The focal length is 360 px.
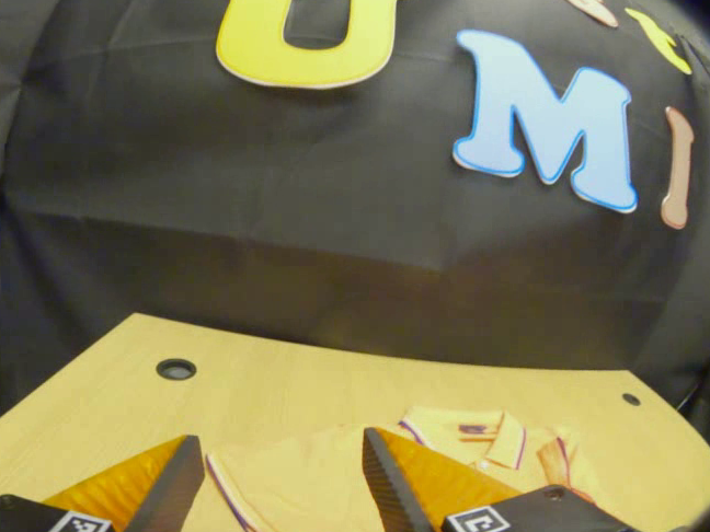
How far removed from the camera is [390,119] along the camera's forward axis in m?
0.375

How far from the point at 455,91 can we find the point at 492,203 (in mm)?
162

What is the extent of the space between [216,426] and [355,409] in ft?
0.435

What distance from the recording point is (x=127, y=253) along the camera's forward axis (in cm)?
39.1

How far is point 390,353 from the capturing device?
457mm

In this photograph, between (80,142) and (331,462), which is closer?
(331,462)

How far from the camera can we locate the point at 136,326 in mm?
362

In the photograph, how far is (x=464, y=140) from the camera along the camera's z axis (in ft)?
1.268

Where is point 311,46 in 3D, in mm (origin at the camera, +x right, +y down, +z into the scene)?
(-35, -308, 351)

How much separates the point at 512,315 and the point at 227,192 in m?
0.420

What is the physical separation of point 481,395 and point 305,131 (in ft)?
1.320

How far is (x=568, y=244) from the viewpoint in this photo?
0.435m

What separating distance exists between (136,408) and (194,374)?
0.080 meters

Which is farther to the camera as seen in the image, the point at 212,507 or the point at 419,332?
the point at 419,332

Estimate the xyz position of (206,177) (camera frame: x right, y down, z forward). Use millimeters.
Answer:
(-172, -123, 378)

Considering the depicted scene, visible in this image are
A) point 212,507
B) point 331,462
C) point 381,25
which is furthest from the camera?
point 381,25

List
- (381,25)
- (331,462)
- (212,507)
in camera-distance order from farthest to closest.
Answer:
(381,25)
(331,462)
(212,507)

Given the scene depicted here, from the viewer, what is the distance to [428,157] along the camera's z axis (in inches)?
15.35

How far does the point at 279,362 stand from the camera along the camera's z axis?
36.5cm

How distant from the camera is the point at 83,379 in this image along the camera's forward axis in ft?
0.788

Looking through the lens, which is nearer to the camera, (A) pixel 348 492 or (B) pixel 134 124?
(A) pixel 348 492

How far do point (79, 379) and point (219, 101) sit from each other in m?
0.384

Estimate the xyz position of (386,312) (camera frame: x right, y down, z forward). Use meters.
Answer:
(0.041, 0.066, 0.442)
